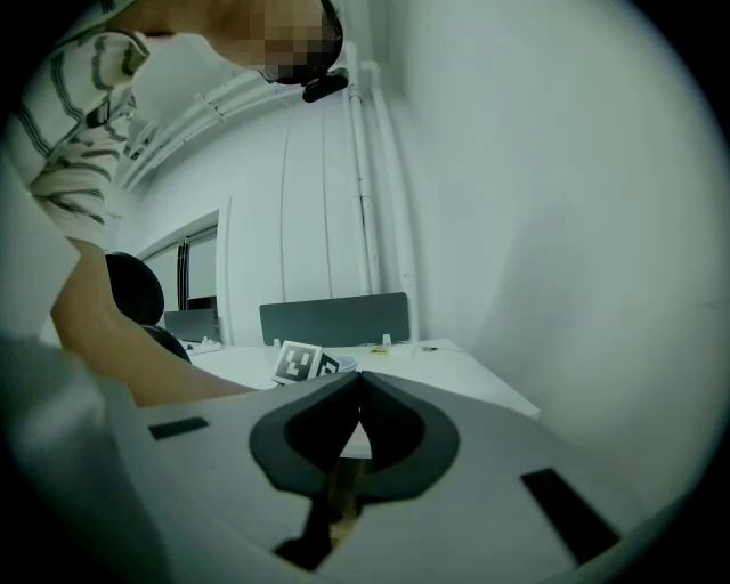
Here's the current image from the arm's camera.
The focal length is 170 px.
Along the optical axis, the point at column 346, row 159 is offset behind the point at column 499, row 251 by 49 cm.
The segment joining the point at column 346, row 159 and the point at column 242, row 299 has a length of 114 cm.
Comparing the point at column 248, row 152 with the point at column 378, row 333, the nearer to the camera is the point at column 378, row 333.
